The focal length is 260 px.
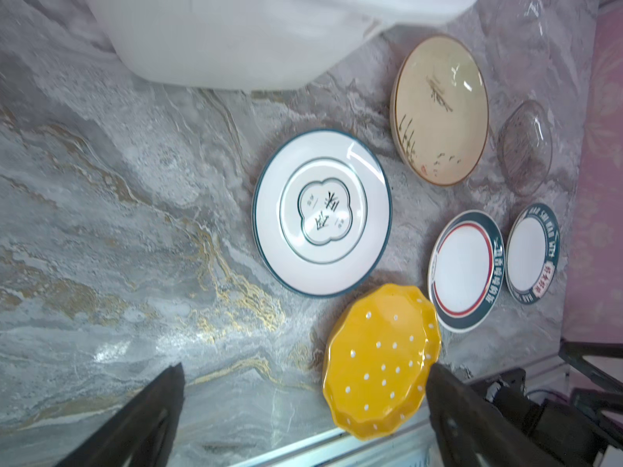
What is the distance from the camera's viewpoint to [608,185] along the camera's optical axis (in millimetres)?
590

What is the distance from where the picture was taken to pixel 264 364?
30.3 centimetres

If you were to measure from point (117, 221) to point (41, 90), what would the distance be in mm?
106

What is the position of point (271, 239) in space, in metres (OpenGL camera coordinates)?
(-0.043, -0.006, -0.276)

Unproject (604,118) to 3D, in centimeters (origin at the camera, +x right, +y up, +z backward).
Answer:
(64.9, 23.8, -59.3)

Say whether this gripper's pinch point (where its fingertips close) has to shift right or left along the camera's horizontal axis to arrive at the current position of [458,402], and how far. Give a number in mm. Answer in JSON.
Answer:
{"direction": "right", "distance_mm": 45}

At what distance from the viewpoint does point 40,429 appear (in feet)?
0.712

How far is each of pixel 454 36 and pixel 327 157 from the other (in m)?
0.280

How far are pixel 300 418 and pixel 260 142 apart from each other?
31.6cm

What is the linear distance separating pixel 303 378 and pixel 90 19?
0.391 metres

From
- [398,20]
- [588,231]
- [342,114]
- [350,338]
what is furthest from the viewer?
[588,231]

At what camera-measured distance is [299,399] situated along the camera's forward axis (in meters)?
0.330

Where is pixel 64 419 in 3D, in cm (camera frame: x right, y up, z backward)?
(-21.5, -15.1, -22.3)

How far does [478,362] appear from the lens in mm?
489

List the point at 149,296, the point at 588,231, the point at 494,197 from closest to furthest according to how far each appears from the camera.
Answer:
1. the point at 149,296
2. the point at 494,197
3. the point at 588,231

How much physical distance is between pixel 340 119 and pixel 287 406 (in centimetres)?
33.3

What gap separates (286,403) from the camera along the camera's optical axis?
0.321 metres

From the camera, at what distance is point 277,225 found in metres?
0.283

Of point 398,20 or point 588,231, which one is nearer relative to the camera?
point 398,20

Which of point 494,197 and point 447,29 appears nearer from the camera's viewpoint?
point 447,29

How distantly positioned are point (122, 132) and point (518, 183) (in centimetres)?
59.9

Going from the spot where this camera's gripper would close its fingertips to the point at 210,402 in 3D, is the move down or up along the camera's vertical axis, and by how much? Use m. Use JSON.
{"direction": "down", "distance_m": 0.119}

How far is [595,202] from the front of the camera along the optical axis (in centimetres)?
60.7

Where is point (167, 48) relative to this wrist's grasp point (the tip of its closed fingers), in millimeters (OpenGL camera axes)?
(-90, 160, -67)

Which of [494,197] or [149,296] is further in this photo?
[494,197]

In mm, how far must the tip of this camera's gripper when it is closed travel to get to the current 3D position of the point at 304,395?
276

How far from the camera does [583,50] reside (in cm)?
54.7
